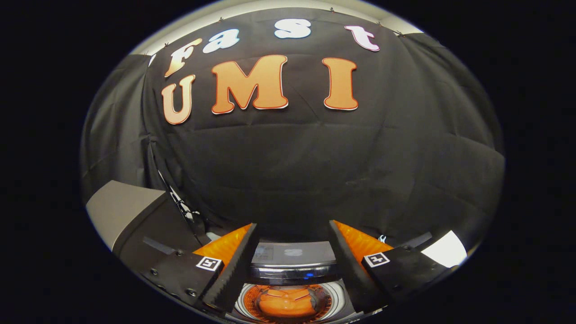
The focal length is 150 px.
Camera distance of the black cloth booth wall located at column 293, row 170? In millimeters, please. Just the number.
709
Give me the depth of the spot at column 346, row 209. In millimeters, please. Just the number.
803
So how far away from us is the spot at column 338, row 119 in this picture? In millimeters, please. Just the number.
589
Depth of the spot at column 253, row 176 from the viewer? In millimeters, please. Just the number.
744
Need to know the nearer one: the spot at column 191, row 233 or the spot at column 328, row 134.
spot at column 328, row 134
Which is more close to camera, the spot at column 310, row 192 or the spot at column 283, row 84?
spot at column 283, row 84
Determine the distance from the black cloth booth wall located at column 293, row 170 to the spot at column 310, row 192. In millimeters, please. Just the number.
169
